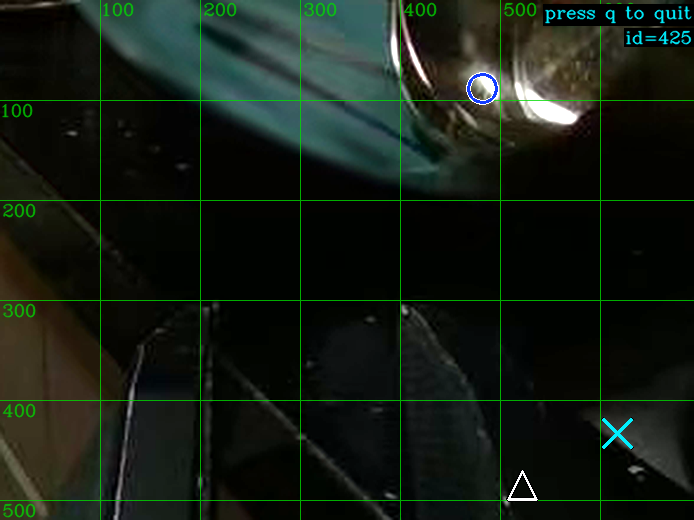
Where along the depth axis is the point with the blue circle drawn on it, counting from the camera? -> 34.0 centimetres or so.
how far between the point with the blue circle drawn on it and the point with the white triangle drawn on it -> I'd say 27.4 centimetres.
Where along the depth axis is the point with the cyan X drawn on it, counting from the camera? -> Looks like 28.5 centimetres.
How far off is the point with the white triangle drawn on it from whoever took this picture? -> It's 7.9 centimetres away.
